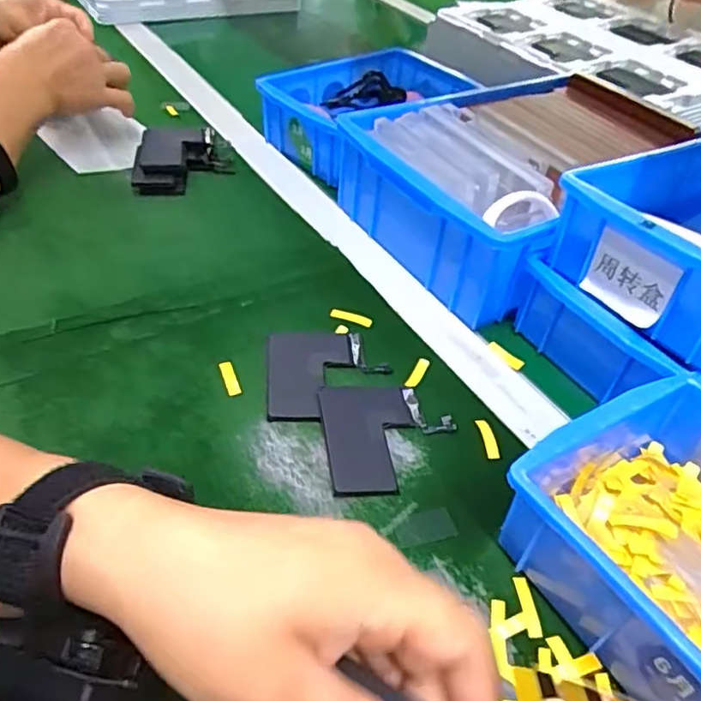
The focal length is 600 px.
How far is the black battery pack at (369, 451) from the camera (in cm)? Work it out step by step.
Edges: (321, 426), (456, 427)
Physical size: about 8.1 cm
Size in pixels = sqrt((456 - 321)^2 + (427 - 426)^2) = 135 px
Depth = focal length * physical size / size in pixels = 600 * 8.1 / 135 = 36.0 cm
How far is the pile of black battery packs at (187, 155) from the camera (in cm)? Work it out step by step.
Edges: (133, 163), (234, 163)
Physical size: about 9.6 cm
Size in pixels = 234 - 133 = 101 px
Depth = focal length * physical size / size in pixels = 600 * 9.6 / 101 = 57.0 cm
